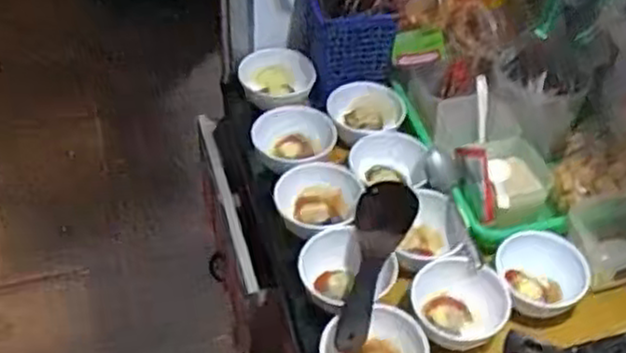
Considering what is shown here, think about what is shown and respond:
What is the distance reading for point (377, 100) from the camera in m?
0.89

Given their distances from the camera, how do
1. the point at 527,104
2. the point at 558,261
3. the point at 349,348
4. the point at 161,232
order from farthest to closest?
the point at 161,232
the point at 527,104
the point at 558,261
the point at 349,348

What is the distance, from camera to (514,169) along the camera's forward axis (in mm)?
788

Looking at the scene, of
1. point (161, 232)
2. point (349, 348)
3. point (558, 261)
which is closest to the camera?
point (349, 348)

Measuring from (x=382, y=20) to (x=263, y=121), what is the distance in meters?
0.18

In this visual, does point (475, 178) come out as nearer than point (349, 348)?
No

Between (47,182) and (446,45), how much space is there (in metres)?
0.68

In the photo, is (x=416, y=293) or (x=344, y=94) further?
(x=344, y=94)

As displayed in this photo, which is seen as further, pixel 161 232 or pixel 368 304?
pixel 161 232

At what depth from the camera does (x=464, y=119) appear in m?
0.86

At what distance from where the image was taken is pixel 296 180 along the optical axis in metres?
0.79

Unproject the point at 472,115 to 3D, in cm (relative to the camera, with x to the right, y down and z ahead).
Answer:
(19.0, -7.3, 85.1)

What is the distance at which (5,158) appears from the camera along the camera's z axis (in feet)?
3.87

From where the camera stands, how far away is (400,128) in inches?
34.46

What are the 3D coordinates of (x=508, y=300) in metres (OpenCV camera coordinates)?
(0.191, 0.121, 0.700)

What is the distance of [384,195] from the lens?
752 millimetres

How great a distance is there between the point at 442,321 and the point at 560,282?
5.53 inches

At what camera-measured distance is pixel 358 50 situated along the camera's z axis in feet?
2.87

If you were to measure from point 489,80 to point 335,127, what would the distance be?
19.0cm

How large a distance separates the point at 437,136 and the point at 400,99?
0.208 feet

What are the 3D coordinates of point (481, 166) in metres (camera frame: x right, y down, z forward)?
(0.177, -0.010, 0.749)

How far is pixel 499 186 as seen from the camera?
76.0 cm

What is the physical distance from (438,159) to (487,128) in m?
0.12
